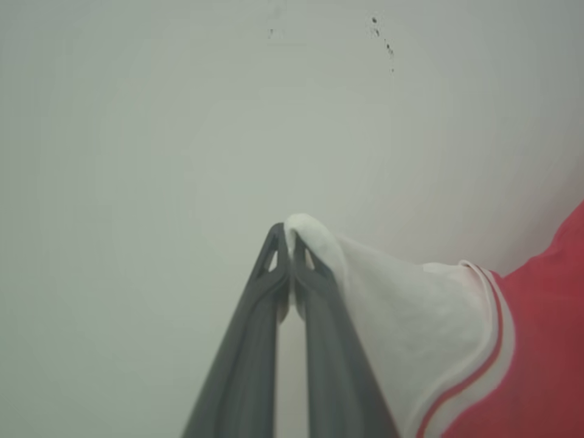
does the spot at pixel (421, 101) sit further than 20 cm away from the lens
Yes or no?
yes
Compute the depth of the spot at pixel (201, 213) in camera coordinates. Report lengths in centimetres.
35.5
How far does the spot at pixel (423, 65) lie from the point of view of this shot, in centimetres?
35.5
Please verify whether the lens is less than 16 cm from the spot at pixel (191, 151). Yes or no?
no
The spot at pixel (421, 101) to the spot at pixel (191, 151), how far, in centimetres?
28.6
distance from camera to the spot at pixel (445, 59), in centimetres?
35.4
